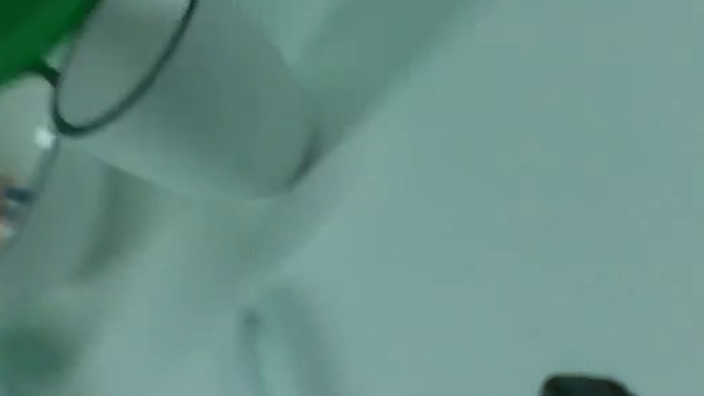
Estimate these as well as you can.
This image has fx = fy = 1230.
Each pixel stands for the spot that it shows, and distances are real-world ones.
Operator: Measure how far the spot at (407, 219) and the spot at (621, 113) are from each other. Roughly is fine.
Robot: Around 8 cm, point to point.
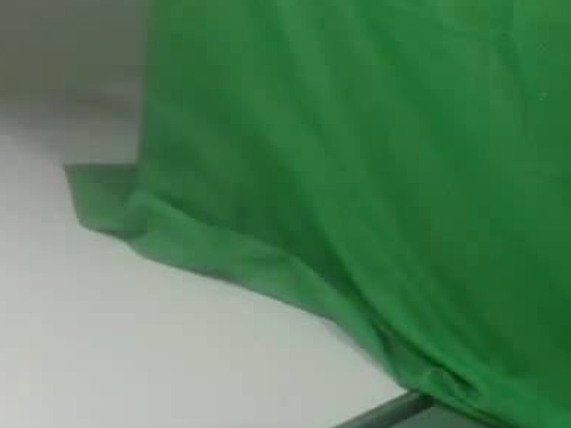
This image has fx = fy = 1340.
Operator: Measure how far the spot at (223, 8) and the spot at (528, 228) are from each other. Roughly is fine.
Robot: Around 29 cm, point to point.
